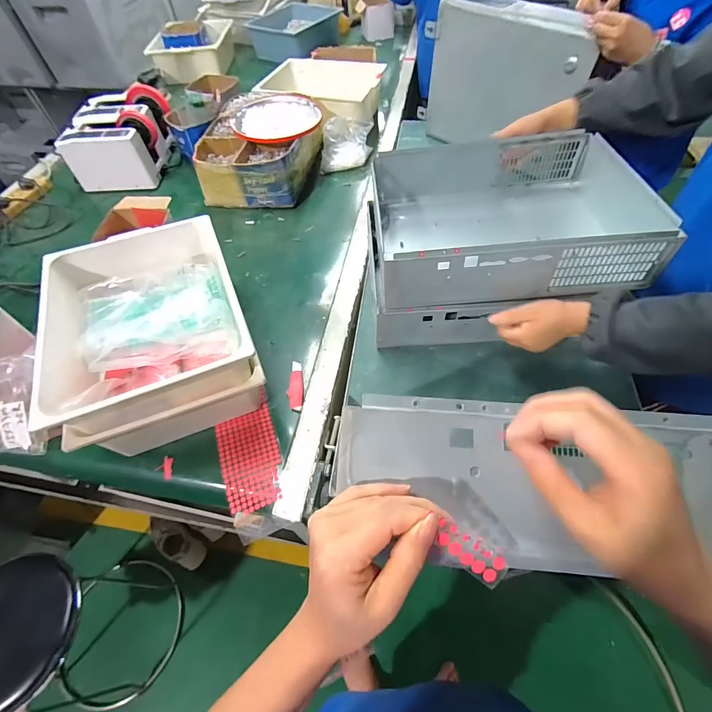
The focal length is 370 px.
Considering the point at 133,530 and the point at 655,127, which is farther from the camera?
the point at 133,530

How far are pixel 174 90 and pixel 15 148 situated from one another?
0.96 metres

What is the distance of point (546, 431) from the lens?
205 millimetres

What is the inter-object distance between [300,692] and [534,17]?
1142mm

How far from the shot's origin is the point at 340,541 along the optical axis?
0.695ft

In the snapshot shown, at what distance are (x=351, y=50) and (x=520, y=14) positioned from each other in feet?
2.16

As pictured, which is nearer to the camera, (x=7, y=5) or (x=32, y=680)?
(x=32, y=680)

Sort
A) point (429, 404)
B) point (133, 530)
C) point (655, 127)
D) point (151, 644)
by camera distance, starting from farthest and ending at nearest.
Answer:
point (133, 530) → point (151, 644) → point (655, 127) → point (429, 404)

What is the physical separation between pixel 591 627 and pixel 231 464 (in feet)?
2.98

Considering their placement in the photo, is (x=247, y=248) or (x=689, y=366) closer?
(x=689, y=366)

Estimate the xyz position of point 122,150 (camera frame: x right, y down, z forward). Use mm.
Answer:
(-581, -512, 921)

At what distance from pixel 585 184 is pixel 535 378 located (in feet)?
1.33

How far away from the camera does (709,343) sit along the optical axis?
1.481 ft

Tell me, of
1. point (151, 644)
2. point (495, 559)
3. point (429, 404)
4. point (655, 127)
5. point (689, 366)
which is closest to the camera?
point (495, 559)

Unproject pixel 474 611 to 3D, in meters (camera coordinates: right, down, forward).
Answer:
(0.324, 0.698, 1.014)

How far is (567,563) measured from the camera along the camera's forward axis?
243 mm

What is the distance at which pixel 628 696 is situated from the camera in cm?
76.9

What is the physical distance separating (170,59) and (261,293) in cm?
110.7

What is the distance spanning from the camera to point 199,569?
1.16 meters

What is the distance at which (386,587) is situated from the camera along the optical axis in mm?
207

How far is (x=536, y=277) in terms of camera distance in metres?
0.55

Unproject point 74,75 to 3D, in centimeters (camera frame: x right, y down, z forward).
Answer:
(-104.9, -104.5, 138.1)

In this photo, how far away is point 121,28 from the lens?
1321mm
